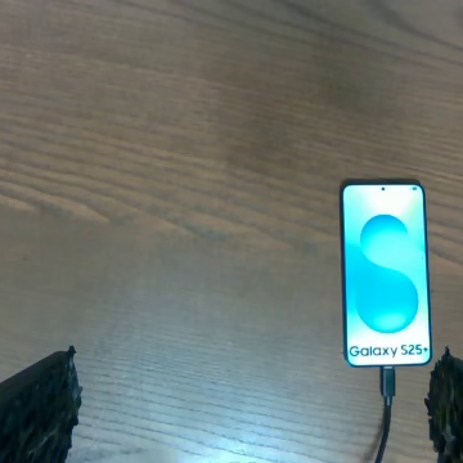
> Compared to 10cm, is the phone wider? Answer yes or no.
No.
> how long the phone in real life
Use cm.
15.9
> Compute the depth of the phone in camera coordinates. Use cm.
36.0
